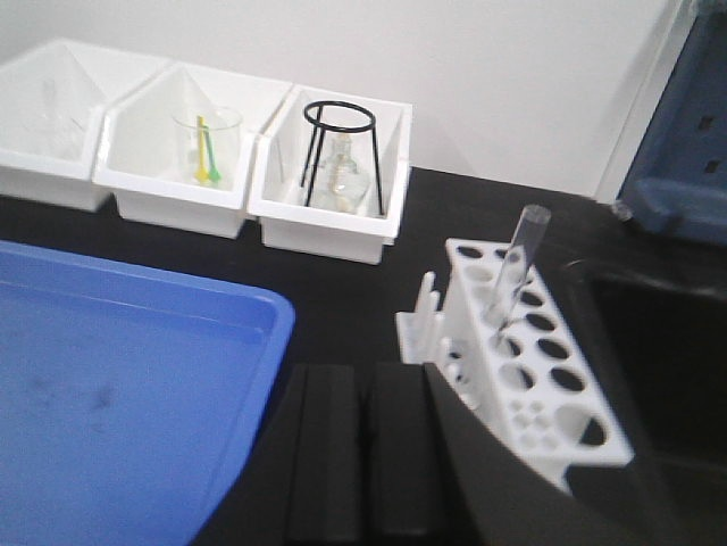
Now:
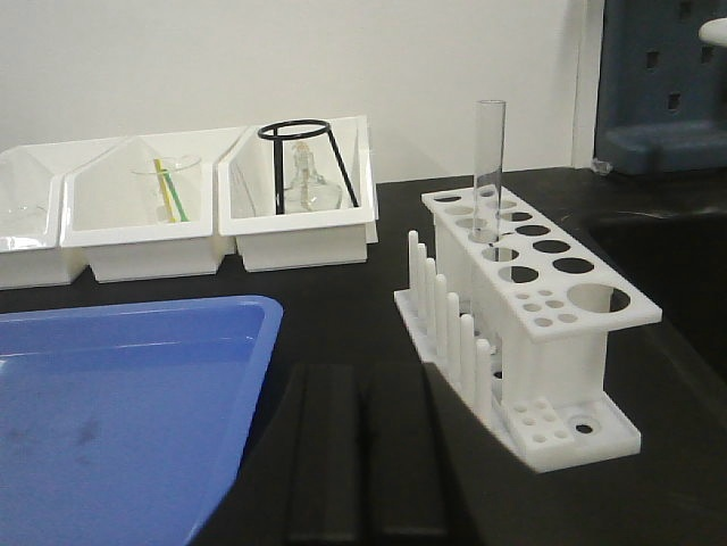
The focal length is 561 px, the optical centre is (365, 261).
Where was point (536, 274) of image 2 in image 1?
[533, 382]
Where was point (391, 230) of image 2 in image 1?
[409, 233]
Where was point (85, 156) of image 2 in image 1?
[126, 72]
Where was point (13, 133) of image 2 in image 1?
[56, 24]
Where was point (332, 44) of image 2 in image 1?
[398, 21]
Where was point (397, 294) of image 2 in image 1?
[399, 315]
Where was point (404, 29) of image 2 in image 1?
[474, 25]
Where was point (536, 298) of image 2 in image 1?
[528, 412]
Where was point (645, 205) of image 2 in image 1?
[650, 269]
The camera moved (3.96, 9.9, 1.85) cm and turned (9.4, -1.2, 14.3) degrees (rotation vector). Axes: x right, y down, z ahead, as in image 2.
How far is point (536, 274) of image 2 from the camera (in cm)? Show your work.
Match in image 1: (533, 382)
Lens distortion: small
Without the rotation = (533, 382) rotated by (-9.4, 1.2, -14.3) degrees = (591, 433)
Parallax in y = 433 − 274 = 159 px
Pixels from centre = 433 − 261 = 172 px
Depth = (focal length × move down − pixels from centre × move ahead) / parallax = (561 × 9.9 − 172 × 1.85) / 159 = (5553.9 − 318.2) / 159 = 5235.7 / 159 = 32.9 cm
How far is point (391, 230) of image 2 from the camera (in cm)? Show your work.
Match in image 1: (409, 233)
Lens distortion: small
Without the rotation = (409, 233) rotated by (-9.4, 1.2, -14.3) degrees = (424, 313)
Parallax in y = 313 − 230 = 83 px
Pixels from centre = 313 − 261 = 52 px
Depth = (focal length × move down − pixels from centre × move ahead) / parallax = (561 × 9.9 − 52 × 1.85) / 83 = (5553.9 − 96.2) / 83 = 5457.7 / 83 = 65.8 cm
